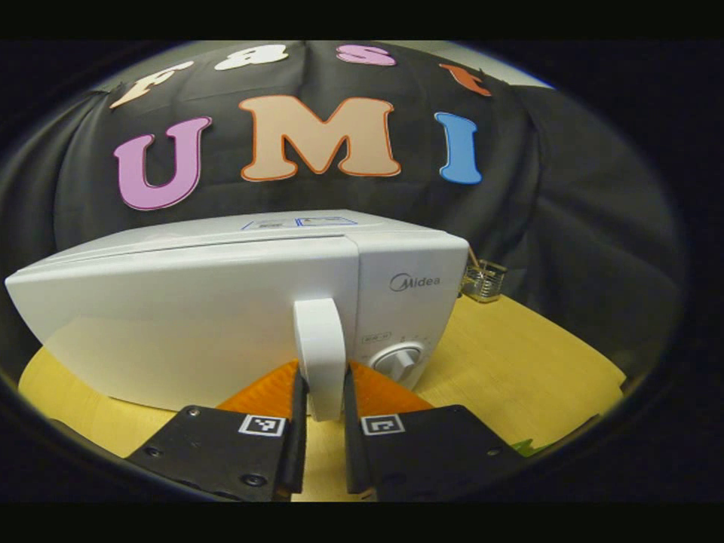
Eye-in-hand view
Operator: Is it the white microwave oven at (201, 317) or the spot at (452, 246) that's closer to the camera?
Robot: The white microwave oven at (201, 317)
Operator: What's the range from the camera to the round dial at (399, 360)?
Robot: About 16.4 centimeters
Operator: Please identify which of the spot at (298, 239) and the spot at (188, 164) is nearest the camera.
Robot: The spot at (298, 239)
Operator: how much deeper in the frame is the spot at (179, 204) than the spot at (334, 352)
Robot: About 29.0 centimeters
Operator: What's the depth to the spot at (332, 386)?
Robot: About 12.0 centimeters
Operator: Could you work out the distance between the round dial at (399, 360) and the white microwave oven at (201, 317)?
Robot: About 13.7 centimeters
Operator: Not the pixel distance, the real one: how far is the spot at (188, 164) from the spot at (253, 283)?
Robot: About 48.9 centimeters
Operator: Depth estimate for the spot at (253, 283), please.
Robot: About 11.5 centimeters
